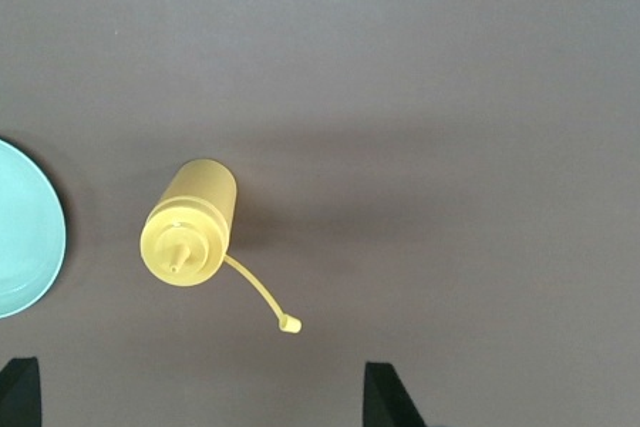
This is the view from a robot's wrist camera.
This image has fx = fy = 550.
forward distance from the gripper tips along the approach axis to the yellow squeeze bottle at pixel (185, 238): 22.3 cm
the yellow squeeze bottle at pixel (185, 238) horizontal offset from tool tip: 2.8 cm left
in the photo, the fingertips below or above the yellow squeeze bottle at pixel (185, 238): below
